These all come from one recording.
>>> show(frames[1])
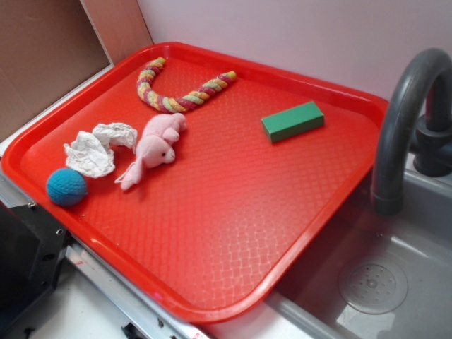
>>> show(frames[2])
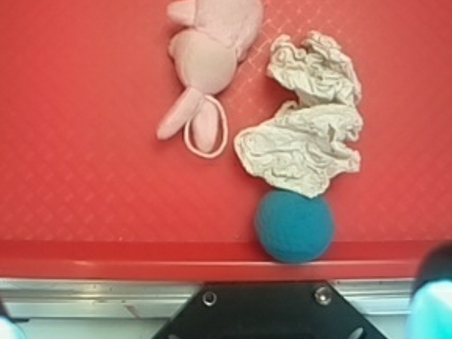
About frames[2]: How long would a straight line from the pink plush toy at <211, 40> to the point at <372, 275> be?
0.148m
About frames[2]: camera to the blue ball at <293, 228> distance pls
0.260m
